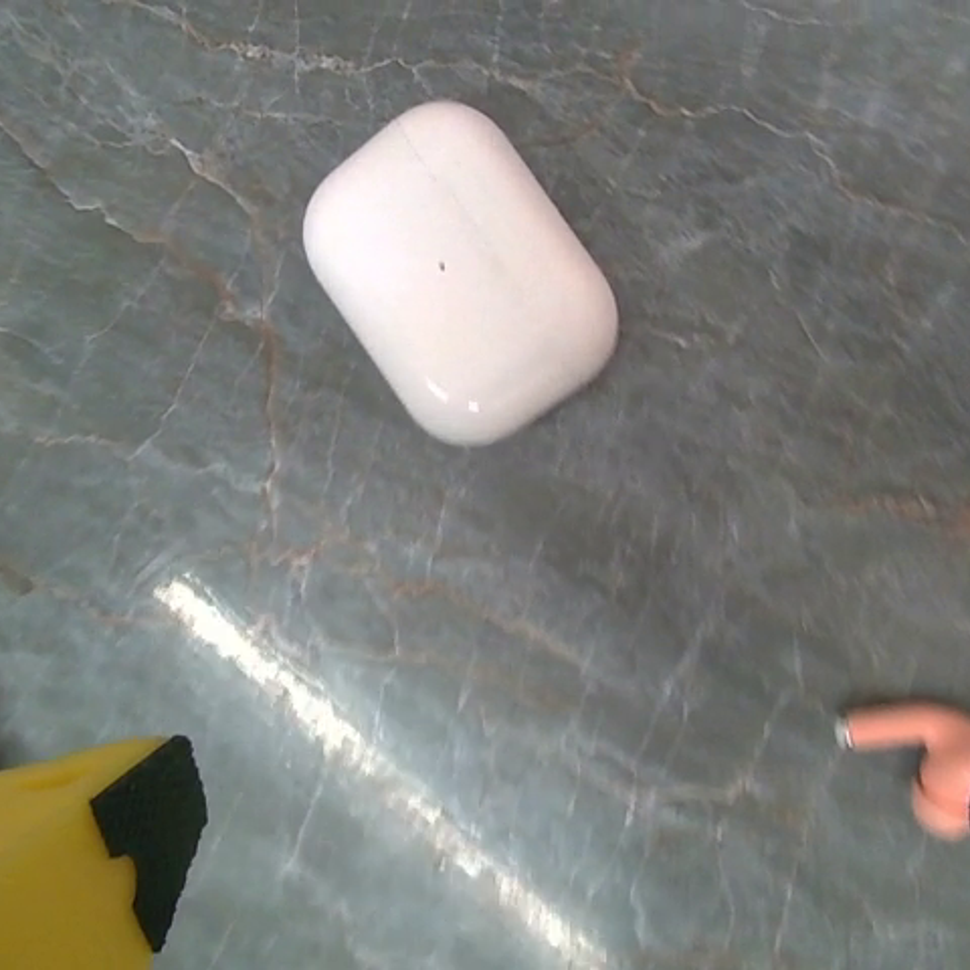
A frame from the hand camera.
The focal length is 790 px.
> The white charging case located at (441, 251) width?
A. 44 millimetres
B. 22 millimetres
A
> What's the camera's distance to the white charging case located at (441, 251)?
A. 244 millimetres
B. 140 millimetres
B
